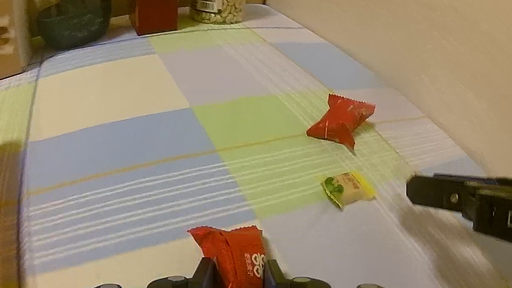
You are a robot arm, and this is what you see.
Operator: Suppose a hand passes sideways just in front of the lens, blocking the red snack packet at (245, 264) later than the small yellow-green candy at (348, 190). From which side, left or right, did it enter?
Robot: right
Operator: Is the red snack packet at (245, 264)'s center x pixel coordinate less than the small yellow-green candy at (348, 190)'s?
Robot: yes
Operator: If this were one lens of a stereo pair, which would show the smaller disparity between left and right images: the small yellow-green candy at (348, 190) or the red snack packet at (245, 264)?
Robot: the small yellow-green candy
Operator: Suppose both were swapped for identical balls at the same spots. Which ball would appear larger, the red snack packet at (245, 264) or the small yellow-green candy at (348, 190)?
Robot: the red snack packet
